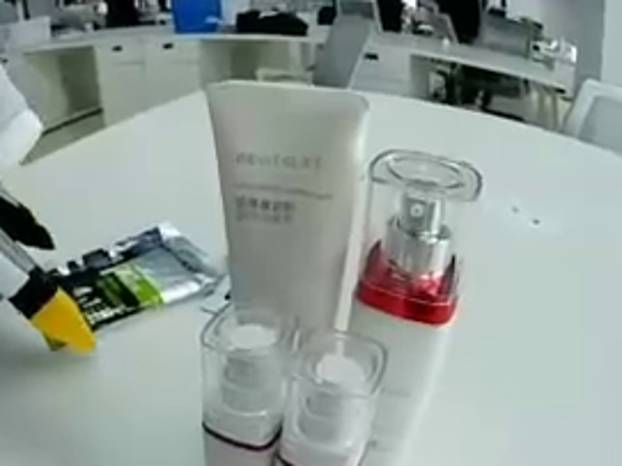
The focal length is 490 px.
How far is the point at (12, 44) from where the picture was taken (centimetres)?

301.8

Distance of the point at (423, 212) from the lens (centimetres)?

16.3

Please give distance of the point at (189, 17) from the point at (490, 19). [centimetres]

237.1

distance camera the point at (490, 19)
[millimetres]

3508

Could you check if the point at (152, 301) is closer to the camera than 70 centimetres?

Yes.

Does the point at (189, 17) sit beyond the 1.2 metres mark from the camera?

Yes.

